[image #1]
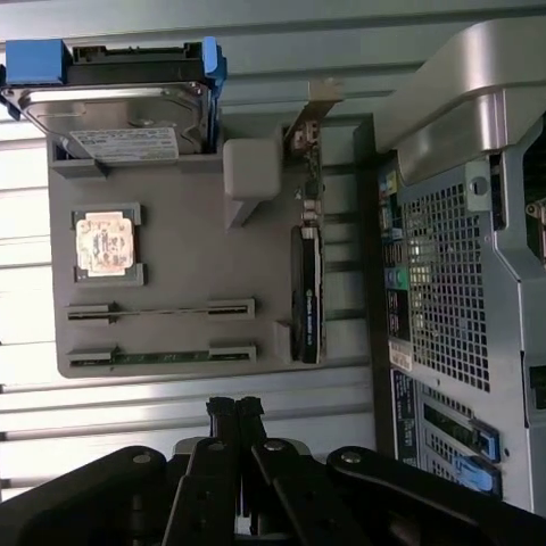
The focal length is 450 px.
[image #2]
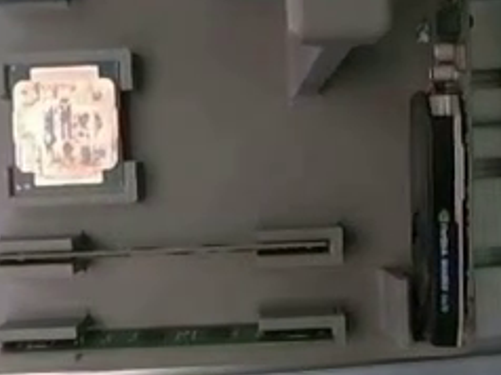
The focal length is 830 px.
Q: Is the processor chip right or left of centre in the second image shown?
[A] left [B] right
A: [A] left
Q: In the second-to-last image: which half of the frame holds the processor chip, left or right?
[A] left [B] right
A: [A] left
